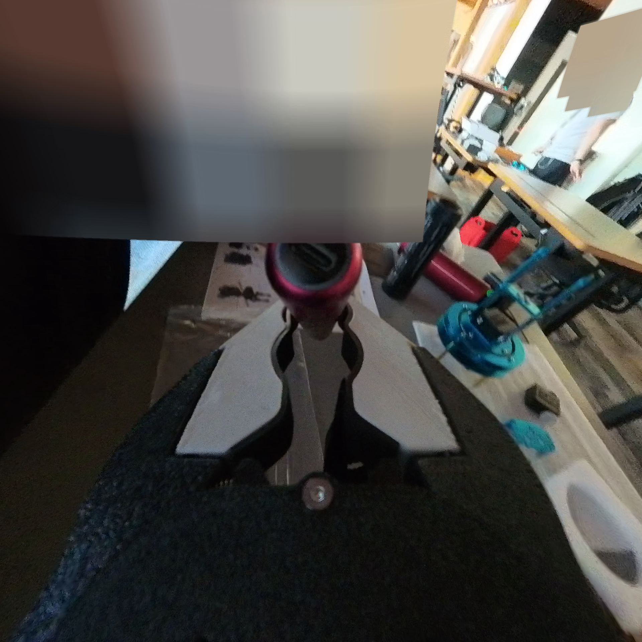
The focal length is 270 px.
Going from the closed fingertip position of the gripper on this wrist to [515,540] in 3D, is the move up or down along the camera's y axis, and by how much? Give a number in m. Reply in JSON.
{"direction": "down", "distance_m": 0.055}

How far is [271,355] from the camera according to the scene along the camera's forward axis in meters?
0.091

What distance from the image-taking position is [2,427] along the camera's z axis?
220 mm

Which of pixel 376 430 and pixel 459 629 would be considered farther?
pixel 376 430

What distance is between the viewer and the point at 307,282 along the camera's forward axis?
70 millimetres

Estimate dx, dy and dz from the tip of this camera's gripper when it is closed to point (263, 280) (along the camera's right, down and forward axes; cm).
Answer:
(-9.5, -5.4, 30.3)

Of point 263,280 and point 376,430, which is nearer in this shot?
point 376,430

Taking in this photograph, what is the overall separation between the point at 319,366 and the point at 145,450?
0.313 meters

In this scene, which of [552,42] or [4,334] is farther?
[552,42]

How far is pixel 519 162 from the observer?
2647mm

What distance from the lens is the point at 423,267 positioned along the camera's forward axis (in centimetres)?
47.4

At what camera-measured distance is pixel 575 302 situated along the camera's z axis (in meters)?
1.487

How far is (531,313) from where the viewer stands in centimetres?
33.0

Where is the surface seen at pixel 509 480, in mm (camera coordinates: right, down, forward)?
(40, 34, 57)

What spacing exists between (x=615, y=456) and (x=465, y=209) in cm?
398.9

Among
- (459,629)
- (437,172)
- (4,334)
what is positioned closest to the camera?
(459,629)

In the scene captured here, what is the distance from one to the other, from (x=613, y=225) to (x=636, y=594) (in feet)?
7.075

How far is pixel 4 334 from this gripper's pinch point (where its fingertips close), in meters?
0.260

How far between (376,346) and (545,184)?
2.745 m

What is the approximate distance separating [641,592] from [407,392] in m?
0.436

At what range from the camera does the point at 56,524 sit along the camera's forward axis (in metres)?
0.207

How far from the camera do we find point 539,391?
0.423 m

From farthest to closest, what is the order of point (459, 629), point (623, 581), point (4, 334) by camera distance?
point (623, 581) > point (4, 334) > point (459, 629)

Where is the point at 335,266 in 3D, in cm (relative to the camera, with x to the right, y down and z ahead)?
(0.4, -1.4, 6.8)

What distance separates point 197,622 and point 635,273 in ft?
6.653

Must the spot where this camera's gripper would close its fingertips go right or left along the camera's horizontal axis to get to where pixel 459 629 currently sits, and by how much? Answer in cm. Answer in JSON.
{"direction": "right", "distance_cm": 2.0}

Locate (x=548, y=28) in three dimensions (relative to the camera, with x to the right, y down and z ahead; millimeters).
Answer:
(4088, -5246, 4832)
